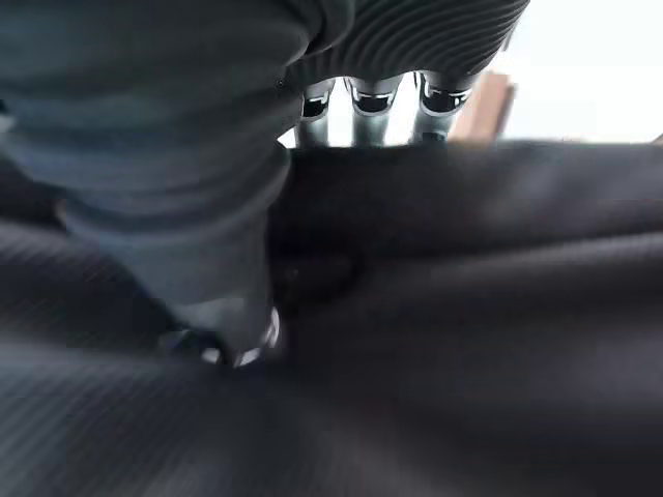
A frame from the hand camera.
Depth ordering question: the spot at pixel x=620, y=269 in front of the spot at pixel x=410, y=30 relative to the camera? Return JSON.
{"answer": false}
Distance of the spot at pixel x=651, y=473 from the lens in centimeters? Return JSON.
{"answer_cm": 7.2}
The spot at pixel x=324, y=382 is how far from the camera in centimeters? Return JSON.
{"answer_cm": 7.3}
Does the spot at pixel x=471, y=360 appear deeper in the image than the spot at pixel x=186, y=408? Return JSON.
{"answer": true}
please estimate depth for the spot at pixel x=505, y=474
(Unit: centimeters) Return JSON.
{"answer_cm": 7.0}
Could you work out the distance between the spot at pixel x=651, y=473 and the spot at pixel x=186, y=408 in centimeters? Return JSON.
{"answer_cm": 10.2}
